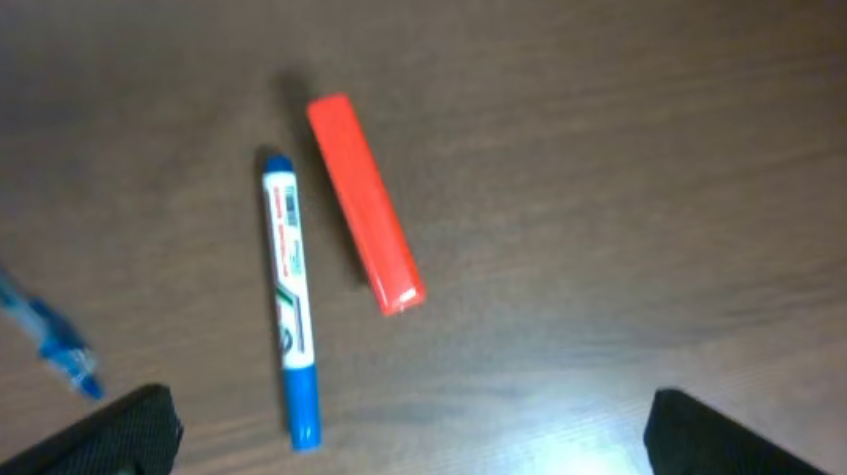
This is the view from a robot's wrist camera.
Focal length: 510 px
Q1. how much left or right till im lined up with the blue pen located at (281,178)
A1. Left: 65 mm.

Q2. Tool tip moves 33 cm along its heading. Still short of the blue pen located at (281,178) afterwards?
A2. No.

